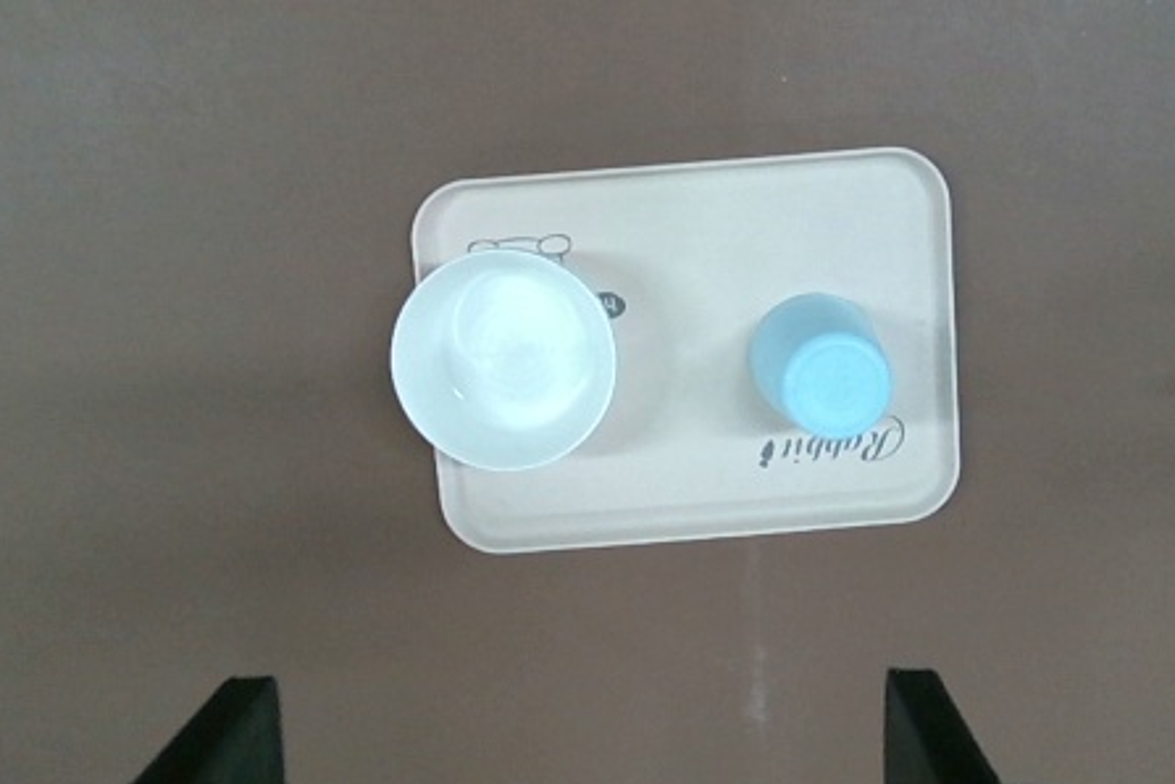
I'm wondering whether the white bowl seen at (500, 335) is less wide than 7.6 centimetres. no
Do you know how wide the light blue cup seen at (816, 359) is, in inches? 2.6
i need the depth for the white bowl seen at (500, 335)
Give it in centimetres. 57.6
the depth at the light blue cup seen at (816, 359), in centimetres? 50.5
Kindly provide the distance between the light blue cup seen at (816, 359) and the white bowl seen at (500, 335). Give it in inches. 7.1
